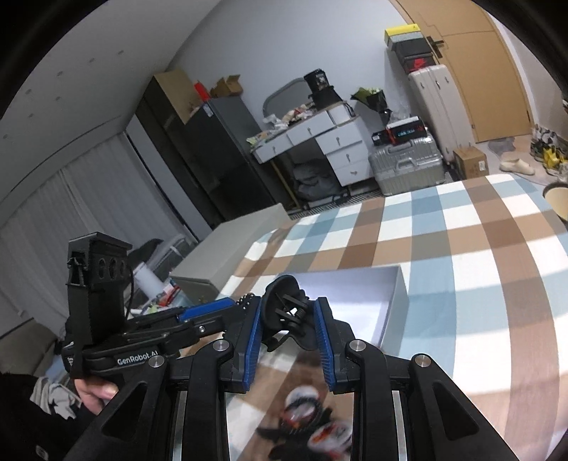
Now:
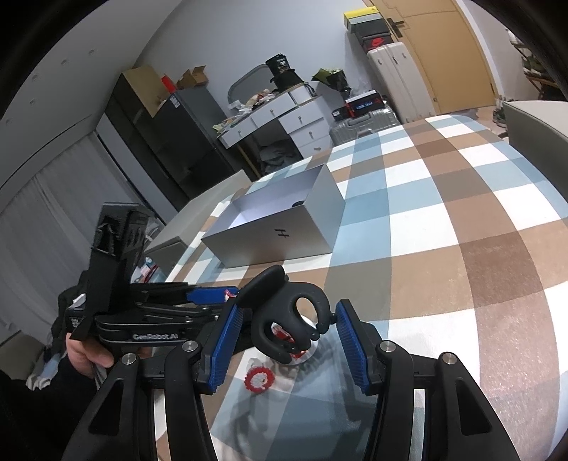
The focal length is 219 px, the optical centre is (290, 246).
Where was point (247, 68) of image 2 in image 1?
[284, 81]
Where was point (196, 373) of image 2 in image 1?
on the gripper
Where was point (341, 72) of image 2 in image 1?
[381, 92]
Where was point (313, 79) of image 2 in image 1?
[352, 97]
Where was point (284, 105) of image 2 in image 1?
[322, 124]
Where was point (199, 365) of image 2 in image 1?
on the gripper
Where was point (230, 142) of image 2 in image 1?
[264, 157]
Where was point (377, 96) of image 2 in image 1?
[420, 123]
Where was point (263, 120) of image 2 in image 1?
[300, 138]
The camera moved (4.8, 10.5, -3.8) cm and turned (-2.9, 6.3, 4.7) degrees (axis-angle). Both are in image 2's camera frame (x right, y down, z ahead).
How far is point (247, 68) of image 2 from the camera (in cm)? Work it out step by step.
Same point in image 1: (284, 81)
Lens distortion: too large to triangulate
Depth ≈ 162.0 cm
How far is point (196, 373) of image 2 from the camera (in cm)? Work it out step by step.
Same point in image 1: it moves with the camera, so can't triangulate
Depth ≈ 6.3 cm
